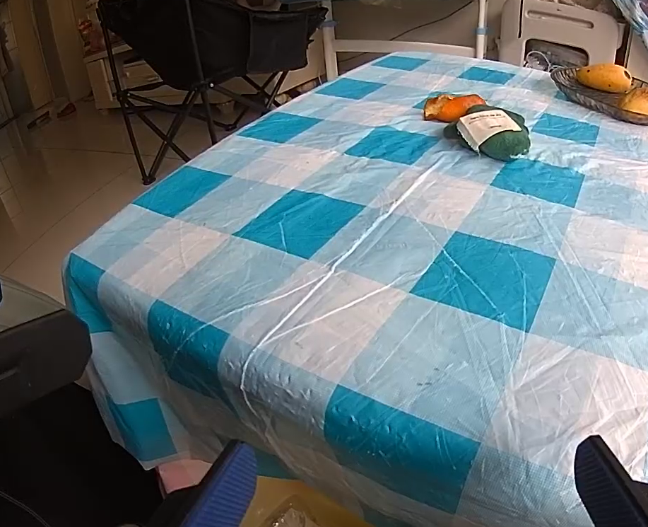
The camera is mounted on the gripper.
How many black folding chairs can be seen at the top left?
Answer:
There is one black folding chair.
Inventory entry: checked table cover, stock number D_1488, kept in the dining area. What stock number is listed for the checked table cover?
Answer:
The stock number listed is D_1488.
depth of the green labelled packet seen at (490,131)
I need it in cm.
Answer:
Approx. 27.2 cm
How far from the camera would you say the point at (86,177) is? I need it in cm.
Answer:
Approx. 171.6 cm
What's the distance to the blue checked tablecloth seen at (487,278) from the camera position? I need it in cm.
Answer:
Approx. 18.8 cm
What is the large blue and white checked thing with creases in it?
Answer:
It is a plastic-looking tablecloth spread over a table.
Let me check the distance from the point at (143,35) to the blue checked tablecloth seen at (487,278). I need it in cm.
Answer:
Approx. 122.0 cm
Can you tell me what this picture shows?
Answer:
A table with a creased blue and white checked cover holds a green bundle with a white label, an orange object beside it and a dish of yellow fruit, with a black folding chair on the tiled floor behind.
